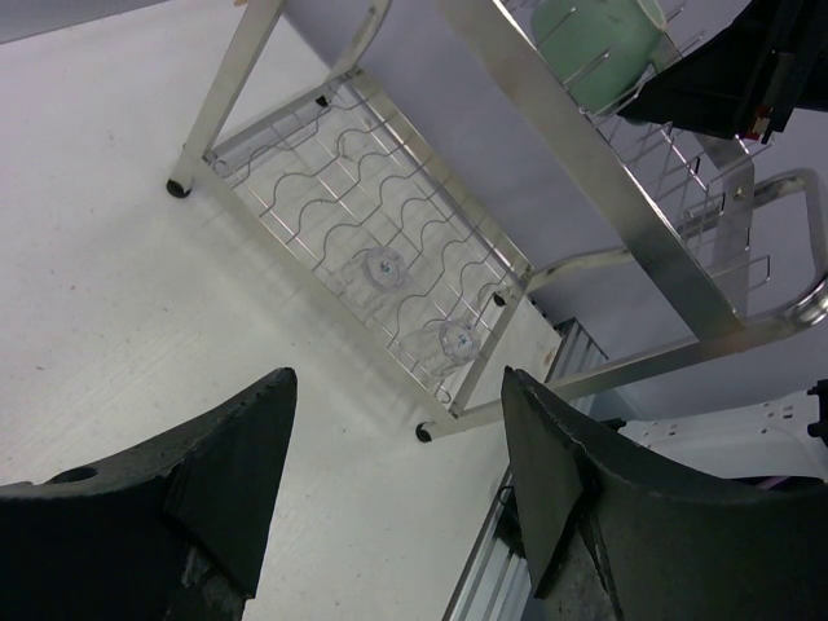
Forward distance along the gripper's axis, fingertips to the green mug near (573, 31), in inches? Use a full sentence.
To be level with the green mug near (573, 31), the gripper must still advance 11.5 inches.
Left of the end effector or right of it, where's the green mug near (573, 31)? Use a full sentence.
Measured against the claw, the green mug near (573, 31) lies right.
